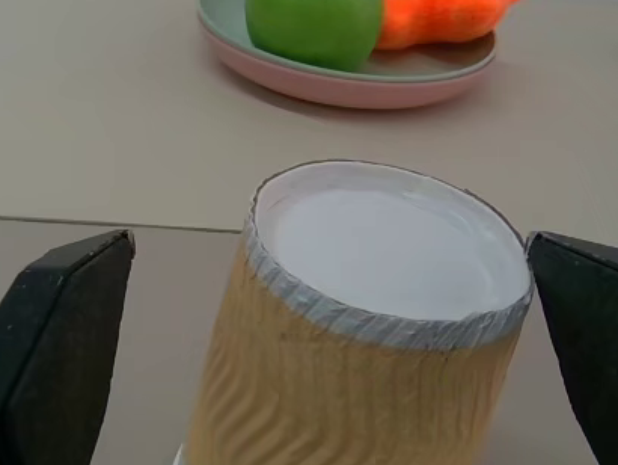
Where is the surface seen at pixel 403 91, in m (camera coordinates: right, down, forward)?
(0.050, -0.076, 0.319)

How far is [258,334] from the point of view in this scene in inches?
3.90

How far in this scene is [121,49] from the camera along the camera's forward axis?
37.9 cm

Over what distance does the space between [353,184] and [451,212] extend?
0.066 ft

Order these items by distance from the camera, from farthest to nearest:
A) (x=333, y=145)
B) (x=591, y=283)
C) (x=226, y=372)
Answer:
(x=333, y=145), (x=226, y=372), (x=591, y=283)

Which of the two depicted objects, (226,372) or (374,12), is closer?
(226,372)

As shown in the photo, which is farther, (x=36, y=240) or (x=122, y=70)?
(x=122, y=70)

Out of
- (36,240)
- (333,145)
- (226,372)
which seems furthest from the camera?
(333,145)

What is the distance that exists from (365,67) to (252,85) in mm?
73

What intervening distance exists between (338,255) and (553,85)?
1.183 ft

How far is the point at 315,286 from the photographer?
0.306ft

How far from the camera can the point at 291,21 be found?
30.7 centimetres

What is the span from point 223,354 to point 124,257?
2.5cm

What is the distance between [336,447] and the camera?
3.93 inches

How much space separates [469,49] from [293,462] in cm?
34.0

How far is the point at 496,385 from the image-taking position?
10.8 centimetres

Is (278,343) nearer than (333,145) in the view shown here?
Yes

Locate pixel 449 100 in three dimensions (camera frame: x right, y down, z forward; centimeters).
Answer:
(8.6, -8.1, 36.6)

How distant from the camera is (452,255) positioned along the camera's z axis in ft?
0.33

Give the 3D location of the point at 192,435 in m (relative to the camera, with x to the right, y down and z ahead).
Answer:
(-0.025, 0.044, 0.128)

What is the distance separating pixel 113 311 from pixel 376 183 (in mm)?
58

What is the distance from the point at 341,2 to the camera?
30.9 cm

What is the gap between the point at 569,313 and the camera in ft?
0.30
